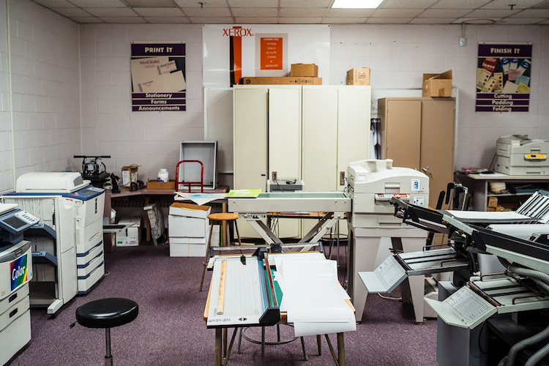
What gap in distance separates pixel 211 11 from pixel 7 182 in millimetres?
2912

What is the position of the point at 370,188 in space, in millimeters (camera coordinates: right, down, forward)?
(738, 42, 3725)

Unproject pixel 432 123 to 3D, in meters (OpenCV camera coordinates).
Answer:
(1.91, -0.72, 5.82)

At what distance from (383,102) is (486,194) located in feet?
5.55

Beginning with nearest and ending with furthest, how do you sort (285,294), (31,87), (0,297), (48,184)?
(285,294), (0,297), (48,184), (31,87)

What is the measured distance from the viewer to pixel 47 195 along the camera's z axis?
3.98 metres

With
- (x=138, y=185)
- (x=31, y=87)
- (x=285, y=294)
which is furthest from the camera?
(x=138, y=185)

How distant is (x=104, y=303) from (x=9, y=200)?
1900mm

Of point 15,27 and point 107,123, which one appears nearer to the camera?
point 15,27

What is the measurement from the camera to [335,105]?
575 centimetres

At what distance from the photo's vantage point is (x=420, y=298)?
3848 mm

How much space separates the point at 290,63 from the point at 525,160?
10.3 feet

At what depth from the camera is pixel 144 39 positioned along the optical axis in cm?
631

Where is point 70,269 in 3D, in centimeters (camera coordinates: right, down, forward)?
(-175, 74, 414)

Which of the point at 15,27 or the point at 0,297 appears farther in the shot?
the point at 15,27

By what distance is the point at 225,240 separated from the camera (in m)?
5.80

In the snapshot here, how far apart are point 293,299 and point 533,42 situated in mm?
5781

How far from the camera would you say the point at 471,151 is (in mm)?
6445

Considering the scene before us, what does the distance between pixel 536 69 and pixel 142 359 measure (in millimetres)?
5991

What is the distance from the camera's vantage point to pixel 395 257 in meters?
2.53

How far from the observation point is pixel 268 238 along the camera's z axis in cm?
393

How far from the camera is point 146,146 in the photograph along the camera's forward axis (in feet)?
21.2

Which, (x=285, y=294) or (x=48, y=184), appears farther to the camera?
(x=48, y=184)
